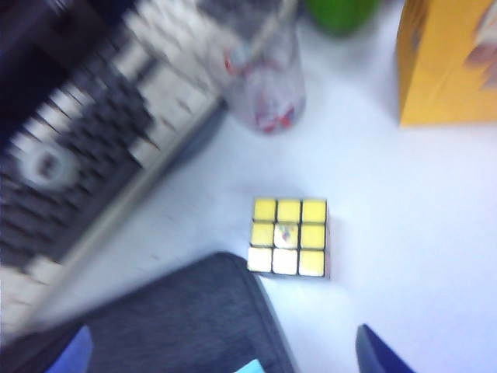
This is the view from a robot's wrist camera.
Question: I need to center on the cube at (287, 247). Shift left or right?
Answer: Right

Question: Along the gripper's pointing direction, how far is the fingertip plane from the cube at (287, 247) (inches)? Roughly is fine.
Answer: 6 inches

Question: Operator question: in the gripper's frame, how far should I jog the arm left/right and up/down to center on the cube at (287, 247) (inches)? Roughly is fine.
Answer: Right: 1 inch and down: 3 inches

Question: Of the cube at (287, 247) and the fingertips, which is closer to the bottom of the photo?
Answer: The fingertips

